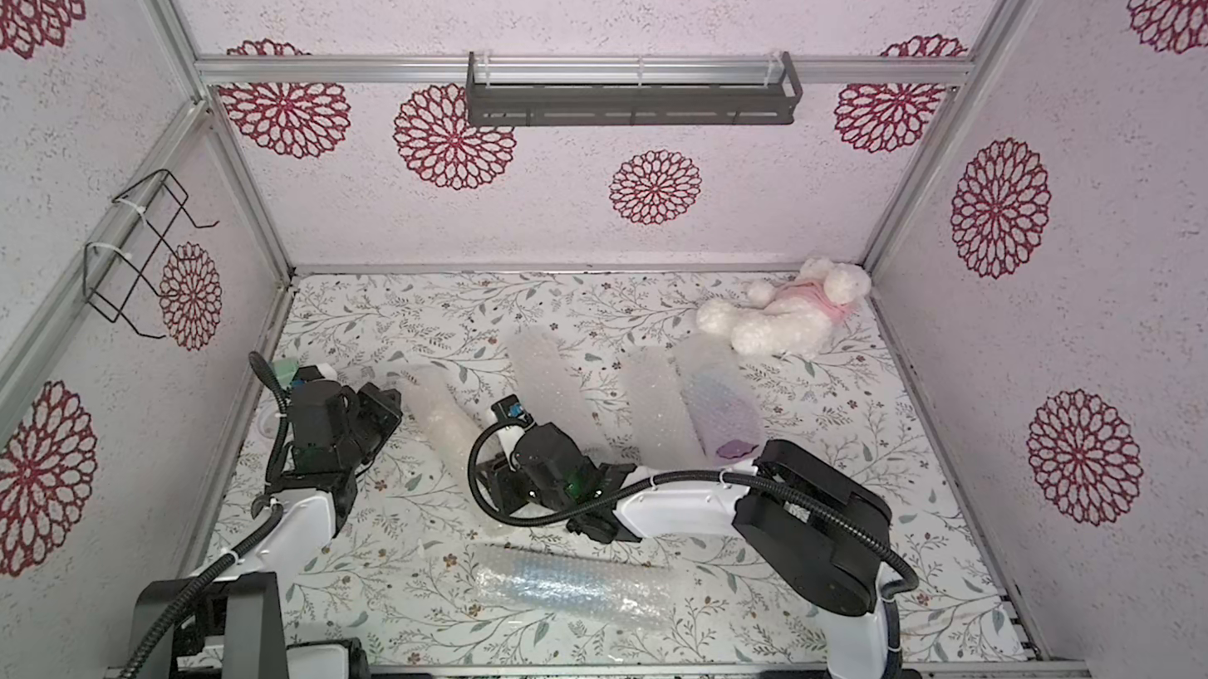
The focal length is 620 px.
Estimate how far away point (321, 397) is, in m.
0.693
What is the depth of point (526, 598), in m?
0.789
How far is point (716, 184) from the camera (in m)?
1.143
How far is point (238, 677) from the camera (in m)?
0.421
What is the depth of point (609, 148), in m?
1.083
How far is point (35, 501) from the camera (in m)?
0.679
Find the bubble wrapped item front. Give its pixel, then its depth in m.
(642, 593), 0.803 m
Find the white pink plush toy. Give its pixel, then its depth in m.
(785, 320), 1.010 m
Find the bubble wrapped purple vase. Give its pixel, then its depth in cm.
(723, 405), 93.0 cm
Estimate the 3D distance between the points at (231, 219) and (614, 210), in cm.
70.1
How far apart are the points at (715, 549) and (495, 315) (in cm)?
55.9
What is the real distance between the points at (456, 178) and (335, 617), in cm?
73.1
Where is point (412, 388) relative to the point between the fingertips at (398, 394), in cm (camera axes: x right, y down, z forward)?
0.0, -0.1, 9.4
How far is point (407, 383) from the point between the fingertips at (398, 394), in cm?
10.0
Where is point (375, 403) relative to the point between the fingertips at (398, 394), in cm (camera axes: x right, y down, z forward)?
-0.1, -0.1, -11.2
